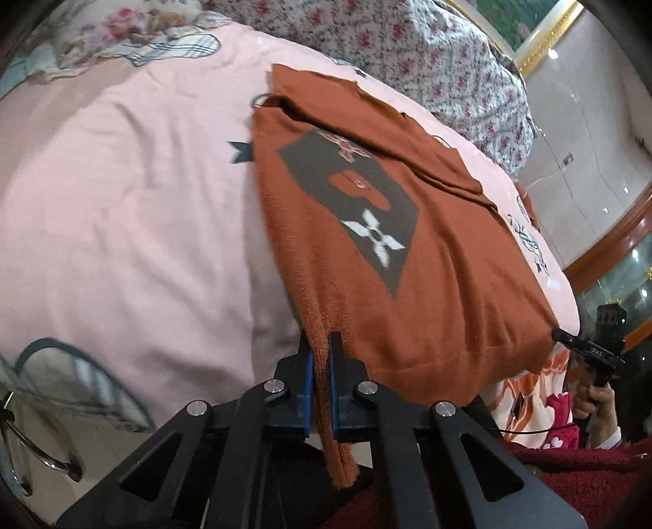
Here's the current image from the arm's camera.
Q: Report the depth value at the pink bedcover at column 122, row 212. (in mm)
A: approx. 118 millimetres
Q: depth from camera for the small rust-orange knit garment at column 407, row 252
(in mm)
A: approx. 214 millimetres
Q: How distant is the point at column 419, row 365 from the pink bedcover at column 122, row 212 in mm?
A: approx. 227 millimetres
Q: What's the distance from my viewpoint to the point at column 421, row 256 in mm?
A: approx. 221 millimetres
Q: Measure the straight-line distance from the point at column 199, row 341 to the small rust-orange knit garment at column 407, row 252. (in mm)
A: approx. 180 millimetres
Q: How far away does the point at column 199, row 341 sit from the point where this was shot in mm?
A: approx. 115 millimetres
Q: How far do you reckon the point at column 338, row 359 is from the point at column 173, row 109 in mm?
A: approx. 264 millimetres
